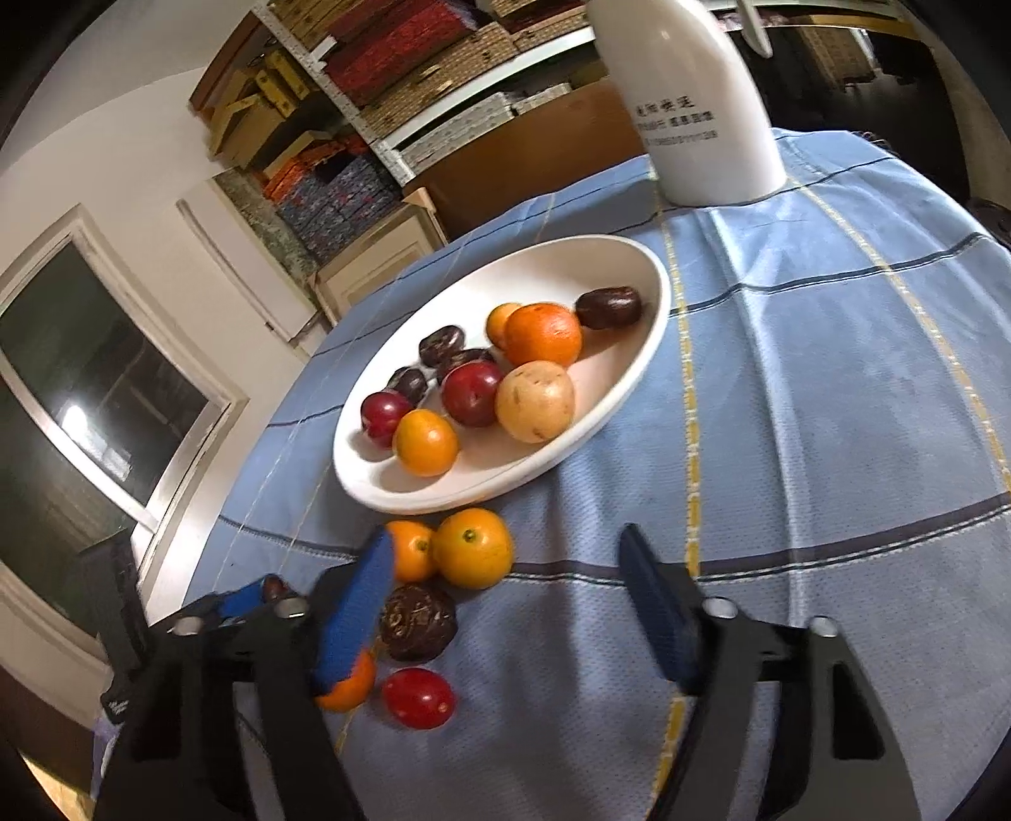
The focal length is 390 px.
<question>To move the cloth seen at (829, 472) toward the middle of the image, do I slide it right or left?</question>
<answer>Left</answer>
<question>Cropping away the half of the image with the part of the cloth seen at (829, 472), which half would be kept, right or left?</question>
<answer>Left</answer>
